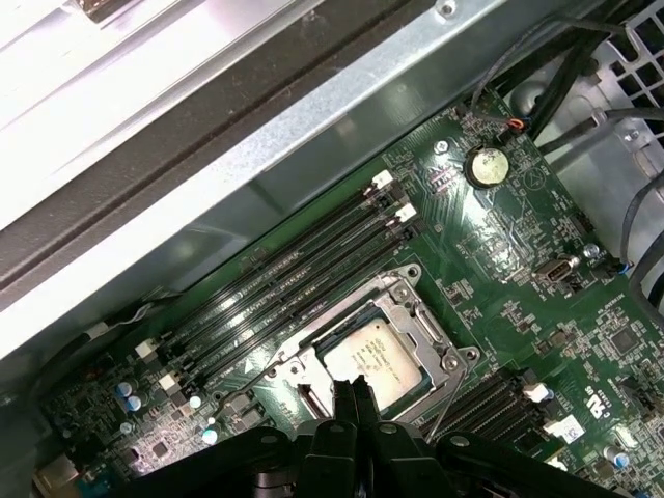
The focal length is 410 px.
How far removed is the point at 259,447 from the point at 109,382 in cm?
15.8

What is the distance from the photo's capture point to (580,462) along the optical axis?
0.740ft

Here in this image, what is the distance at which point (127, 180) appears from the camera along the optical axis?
0.238 feet

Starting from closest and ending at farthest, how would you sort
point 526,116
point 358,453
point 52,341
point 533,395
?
point 358,453 → point 52,341 → point 533,395 → point 526,116

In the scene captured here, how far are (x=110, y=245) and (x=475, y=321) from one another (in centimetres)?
19.6

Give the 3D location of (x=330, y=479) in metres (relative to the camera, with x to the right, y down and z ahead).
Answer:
(0.000, 0.044, 0.081)

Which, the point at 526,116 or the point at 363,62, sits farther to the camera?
the point at 526,116

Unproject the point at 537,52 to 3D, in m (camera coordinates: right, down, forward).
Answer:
(0.122, -0.120, 0.239)

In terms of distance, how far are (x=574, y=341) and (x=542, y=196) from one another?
0.270ft

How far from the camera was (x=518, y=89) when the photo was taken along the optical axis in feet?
0.793

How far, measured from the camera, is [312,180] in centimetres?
18.0

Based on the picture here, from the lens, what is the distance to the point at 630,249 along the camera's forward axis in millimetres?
240

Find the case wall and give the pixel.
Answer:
(312, 156)

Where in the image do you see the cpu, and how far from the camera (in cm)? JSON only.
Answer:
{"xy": [376, 354], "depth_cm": 21.5}

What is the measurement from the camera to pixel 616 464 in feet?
0.720

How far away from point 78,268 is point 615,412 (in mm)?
268

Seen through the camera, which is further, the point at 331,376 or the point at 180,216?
the point at 331,376

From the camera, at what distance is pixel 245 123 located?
74mm

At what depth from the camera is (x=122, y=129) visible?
0.802 feet
